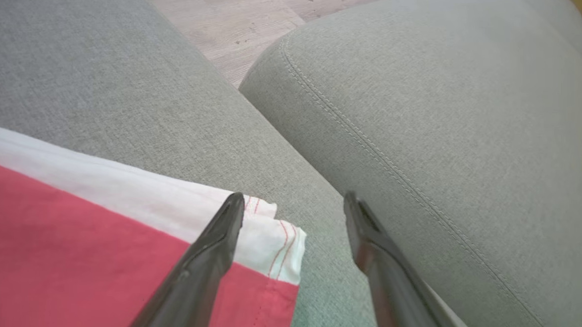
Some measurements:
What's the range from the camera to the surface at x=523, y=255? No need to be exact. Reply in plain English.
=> It's about 243 mm away.
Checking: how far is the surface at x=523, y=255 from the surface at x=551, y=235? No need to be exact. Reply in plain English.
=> Close to 58 mm.
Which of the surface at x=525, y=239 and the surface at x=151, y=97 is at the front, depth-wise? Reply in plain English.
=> The surface at x=151, y=97 is the nearer one.
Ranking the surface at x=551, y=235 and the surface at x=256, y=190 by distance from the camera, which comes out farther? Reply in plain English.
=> That would be the surface at x=551, y=235.
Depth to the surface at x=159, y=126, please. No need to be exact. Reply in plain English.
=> I'd estimate 160 mm.
